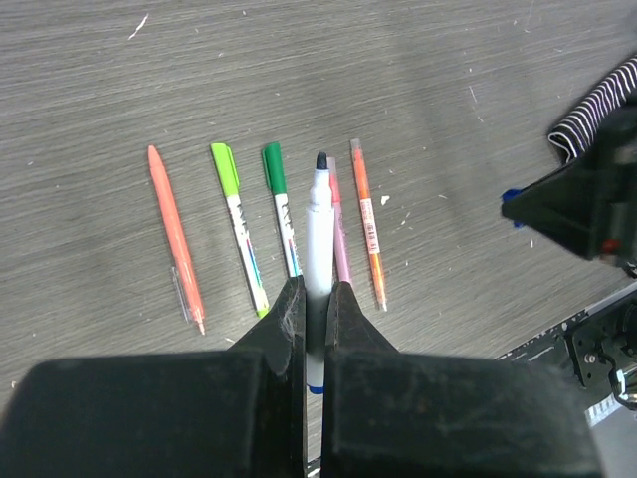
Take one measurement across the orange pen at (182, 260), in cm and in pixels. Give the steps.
Real size ≈ 14.5 cm
Edges: (151, 145), (202, 333)
Apparent size = √((202 - 151)² + (333 - 145)²) = 195 px
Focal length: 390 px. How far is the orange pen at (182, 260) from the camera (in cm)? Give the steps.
Depth = focal length · real size / apparent size = 390 · 14.5 / 195 = 29.0 cm
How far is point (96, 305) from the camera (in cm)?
27.6
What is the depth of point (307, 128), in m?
0.334
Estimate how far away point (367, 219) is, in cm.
34.3
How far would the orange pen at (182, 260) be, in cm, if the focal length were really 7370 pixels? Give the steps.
Depth = focal length · real size / apparent size = 7370 · 14.5 / 195 = 548.0 cm
